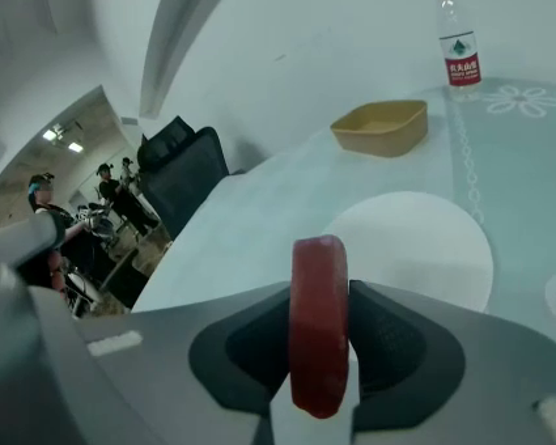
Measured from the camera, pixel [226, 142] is 52.6 in away.
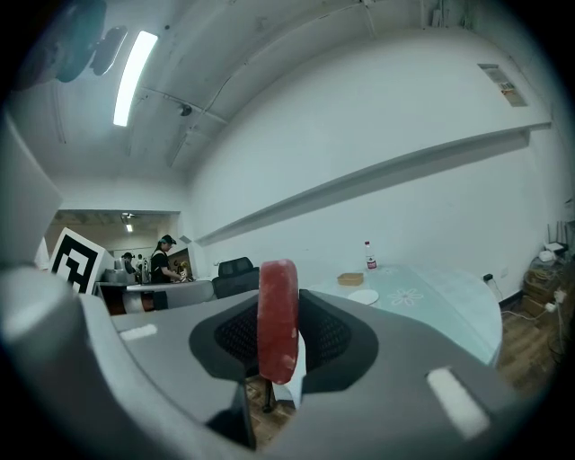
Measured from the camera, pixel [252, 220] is 67.3 in away.
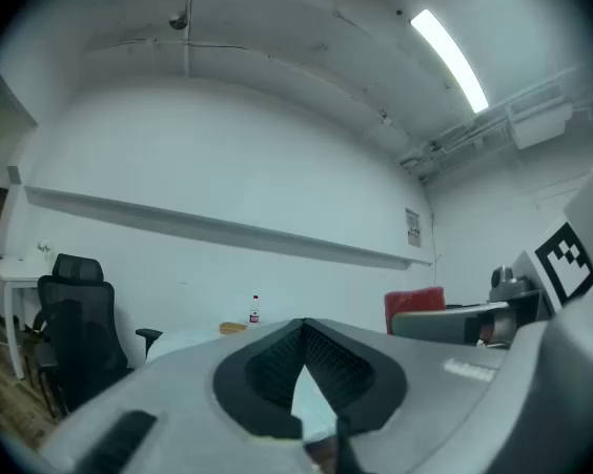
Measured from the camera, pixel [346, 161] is 70.1 in away.
